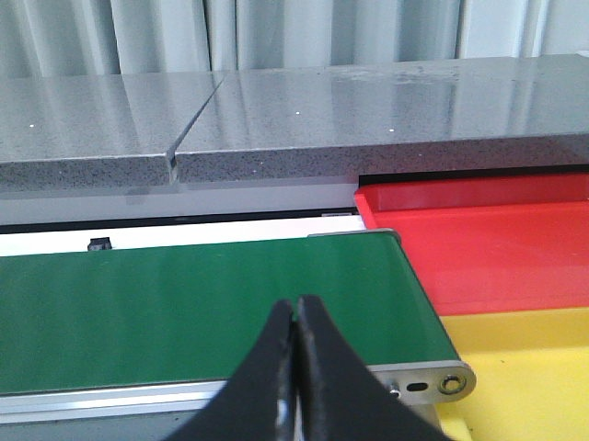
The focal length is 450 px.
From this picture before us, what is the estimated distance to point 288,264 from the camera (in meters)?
0.337

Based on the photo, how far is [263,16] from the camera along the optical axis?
0.996 meters

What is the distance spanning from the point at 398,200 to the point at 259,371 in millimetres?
477

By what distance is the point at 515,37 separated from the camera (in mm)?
986

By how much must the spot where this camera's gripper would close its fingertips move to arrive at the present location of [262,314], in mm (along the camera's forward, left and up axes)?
(171, 23, -34)

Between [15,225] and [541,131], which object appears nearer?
[541,131]

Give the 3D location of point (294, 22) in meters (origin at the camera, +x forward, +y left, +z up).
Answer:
(0.987, 0.006, 0.411)

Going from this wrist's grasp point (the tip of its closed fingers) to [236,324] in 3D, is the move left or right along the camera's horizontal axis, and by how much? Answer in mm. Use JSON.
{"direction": "left", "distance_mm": 38}

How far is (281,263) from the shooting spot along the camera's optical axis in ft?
1.112

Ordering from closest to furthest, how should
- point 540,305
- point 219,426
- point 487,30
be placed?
point 219,426 → point 540,305 → point 487,30

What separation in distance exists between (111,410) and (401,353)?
0.522 ft

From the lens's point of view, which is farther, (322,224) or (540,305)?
(322,224)

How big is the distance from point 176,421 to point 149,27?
970mm

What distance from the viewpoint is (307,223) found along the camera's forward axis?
0.537m

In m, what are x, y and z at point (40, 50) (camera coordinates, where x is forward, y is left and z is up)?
(1.021, 0.578, 0.362)

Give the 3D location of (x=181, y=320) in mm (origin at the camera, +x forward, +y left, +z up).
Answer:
(287, 73, -69)

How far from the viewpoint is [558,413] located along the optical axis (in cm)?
28.7

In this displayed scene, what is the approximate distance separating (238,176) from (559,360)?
0.350 meters

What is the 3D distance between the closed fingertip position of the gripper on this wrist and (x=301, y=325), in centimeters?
2.2

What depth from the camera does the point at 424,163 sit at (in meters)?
0.513

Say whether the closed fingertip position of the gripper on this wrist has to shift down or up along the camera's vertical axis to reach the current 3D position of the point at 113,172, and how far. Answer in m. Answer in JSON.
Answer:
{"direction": "up", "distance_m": 0.075}

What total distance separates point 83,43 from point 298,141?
76.2 centimetres

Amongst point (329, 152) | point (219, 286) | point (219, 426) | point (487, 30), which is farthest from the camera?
point (487, 30)

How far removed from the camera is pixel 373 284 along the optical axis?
311mm

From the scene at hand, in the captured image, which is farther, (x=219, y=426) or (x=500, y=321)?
(x=500, y=321)

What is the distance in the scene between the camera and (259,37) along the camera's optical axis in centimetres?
101.2

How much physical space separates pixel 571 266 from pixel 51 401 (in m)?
0.447
